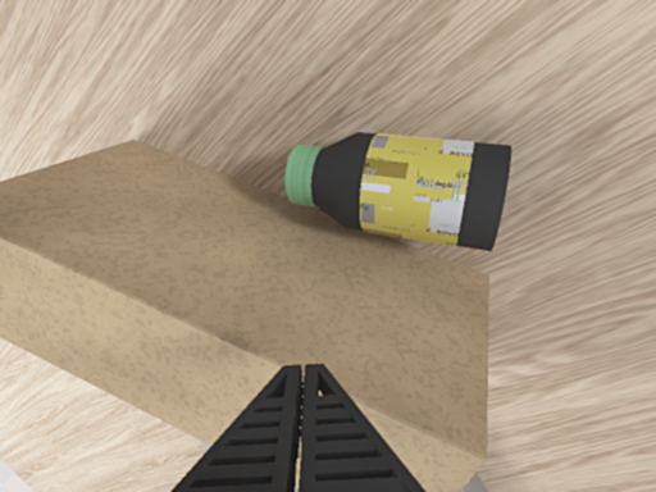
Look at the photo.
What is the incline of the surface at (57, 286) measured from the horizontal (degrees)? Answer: 0 degrees.
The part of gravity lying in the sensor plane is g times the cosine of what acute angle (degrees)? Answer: 57 degrees.
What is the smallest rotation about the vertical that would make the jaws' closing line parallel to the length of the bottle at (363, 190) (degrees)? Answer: 4 degrees.
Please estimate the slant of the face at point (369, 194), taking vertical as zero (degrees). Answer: 81 degrees.
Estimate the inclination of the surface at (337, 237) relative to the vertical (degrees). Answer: 0 degrees.
